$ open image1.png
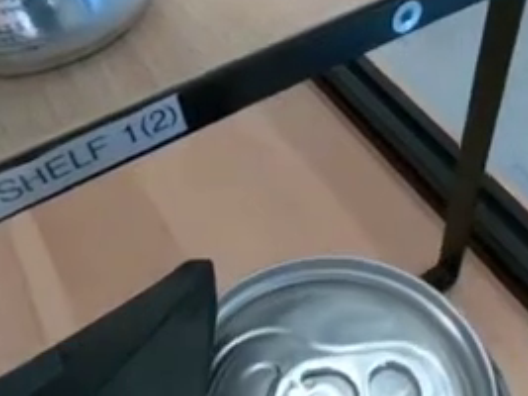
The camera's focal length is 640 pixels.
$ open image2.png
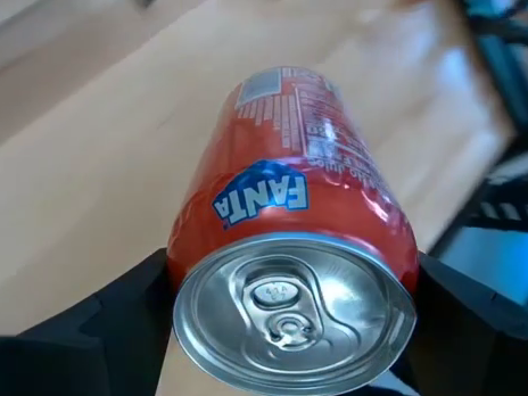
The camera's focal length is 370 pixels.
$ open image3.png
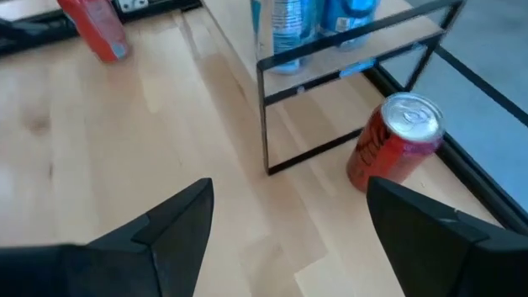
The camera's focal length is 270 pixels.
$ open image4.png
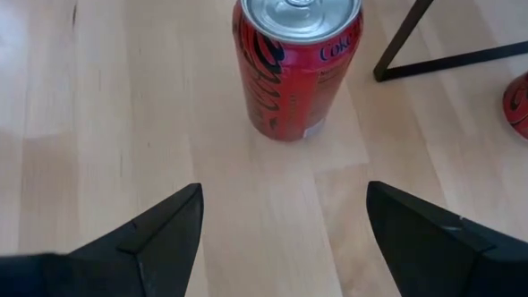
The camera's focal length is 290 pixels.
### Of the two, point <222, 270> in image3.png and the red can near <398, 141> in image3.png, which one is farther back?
Point <222, 270> in image3.png.

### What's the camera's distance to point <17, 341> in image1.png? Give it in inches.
9.8 in.

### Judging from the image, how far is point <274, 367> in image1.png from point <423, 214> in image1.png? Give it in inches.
7.1 in.

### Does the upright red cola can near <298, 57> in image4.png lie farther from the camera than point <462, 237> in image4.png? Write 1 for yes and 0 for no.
1

